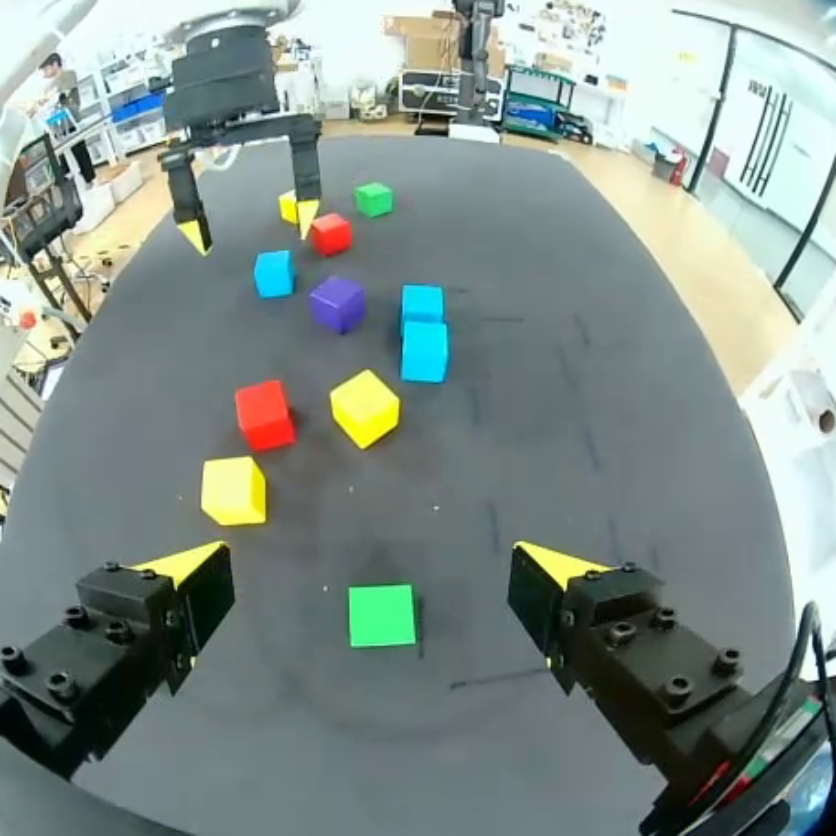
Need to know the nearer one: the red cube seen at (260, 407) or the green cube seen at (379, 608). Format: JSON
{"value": "green cube"}

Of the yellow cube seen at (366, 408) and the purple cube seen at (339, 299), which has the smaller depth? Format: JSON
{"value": "yellow cube"}

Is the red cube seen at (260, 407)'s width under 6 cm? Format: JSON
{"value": true}

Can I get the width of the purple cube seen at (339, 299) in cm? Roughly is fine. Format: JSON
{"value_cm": 4}

